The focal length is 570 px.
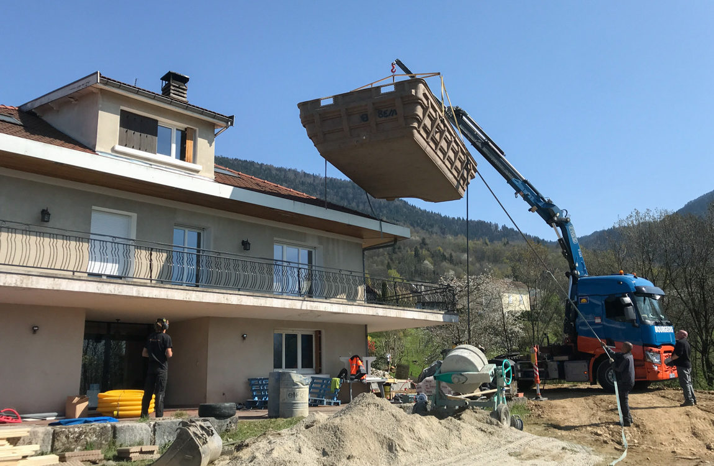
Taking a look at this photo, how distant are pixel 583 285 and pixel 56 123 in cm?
1609

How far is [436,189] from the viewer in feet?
53.3

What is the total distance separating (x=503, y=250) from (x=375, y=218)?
199 ft

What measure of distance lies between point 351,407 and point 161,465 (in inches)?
132

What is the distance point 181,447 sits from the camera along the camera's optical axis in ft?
23.8

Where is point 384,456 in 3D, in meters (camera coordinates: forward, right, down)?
(7.95, 0.39, 3.15)

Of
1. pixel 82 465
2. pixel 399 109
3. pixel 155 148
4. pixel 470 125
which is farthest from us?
pixel 470 125

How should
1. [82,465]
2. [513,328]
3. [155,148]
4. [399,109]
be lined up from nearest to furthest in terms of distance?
1. [82,465]
2. [399,109]
3. [155,148]
4. [513,328]

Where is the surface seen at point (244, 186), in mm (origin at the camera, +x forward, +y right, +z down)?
(16500, -3269, -1349)

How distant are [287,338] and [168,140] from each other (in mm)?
7170

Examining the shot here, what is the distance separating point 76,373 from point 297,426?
24.5 feet

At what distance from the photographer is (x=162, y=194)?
48.9 feet

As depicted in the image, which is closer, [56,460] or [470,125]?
[56,460]

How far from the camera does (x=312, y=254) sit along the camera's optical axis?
19188 millimetres

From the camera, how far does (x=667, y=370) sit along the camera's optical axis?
609 inches

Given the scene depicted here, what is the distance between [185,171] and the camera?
622 inches

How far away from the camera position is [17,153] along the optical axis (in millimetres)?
11680

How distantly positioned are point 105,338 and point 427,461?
37.5 ft

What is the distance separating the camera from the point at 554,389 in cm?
1827

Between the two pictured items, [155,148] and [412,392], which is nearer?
[155,148]

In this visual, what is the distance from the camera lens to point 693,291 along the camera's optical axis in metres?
28.3

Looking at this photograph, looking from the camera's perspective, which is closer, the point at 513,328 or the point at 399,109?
the point at 399,109

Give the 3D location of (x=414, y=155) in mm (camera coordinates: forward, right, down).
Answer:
(13969, 1418, -1924)
